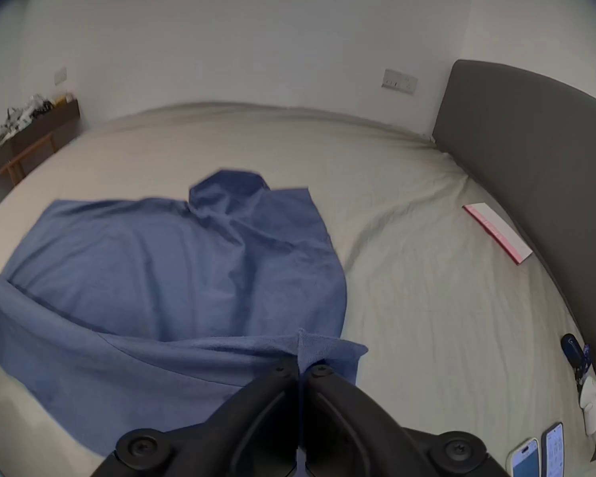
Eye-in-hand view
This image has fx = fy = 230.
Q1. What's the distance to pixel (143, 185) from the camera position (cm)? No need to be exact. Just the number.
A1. 41

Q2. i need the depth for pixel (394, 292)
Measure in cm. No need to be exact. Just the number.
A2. 27

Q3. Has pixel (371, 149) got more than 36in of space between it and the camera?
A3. No.

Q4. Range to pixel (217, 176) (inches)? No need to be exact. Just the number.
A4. 14

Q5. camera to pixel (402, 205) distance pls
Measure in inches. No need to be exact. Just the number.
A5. 17

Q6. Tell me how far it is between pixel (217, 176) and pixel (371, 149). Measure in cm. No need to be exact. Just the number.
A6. 52

